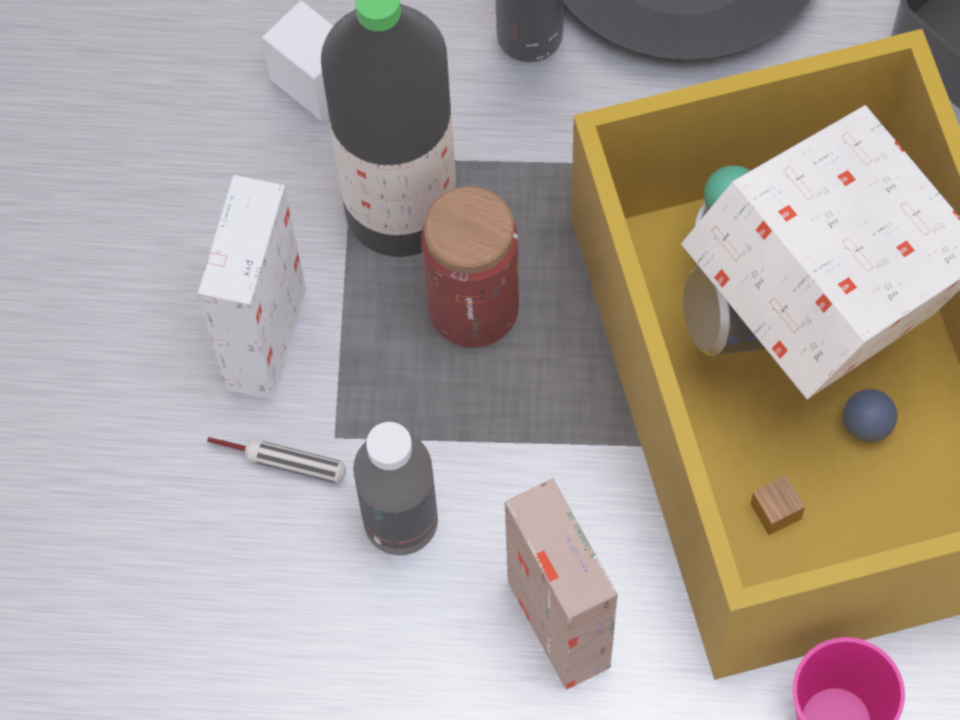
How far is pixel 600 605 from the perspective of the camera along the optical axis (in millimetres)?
1663

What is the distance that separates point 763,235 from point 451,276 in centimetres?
24.1

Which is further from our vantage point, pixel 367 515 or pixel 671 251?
pixel 671 251

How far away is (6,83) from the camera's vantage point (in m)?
2.019

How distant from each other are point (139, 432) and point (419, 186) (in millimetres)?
282

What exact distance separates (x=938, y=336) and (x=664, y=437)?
0.276m

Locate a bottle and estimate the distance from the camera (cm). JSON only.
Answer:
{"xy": [389, 121], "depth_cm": 174.8}

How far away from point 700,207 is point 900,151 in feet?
0.785

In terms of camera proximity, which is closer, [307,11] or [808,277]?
[808,277]

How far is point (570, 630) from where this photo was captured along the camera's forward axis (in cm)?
168.1

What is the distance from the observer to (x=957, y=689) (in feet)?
5.948

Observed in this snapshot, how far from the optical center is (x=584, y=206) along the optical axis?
1868mm

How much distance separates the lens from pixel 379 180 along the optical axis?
1.833m

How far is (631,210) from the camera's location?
1.947 m

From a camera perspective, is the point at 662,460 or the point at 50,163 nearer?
the point at 662,460

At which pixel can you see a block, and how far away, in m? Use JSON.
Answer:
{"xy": [299, 56], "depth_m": 1.944}

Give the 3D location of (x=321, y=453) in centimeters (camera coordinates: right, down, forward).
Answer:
(-11.8, 7.0, 189.3)

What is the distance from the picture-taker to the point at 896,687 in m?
1.737

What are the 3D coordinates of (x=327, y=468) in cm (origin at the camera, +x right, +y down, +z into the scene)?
(-11.2, 8.0, 187.1)
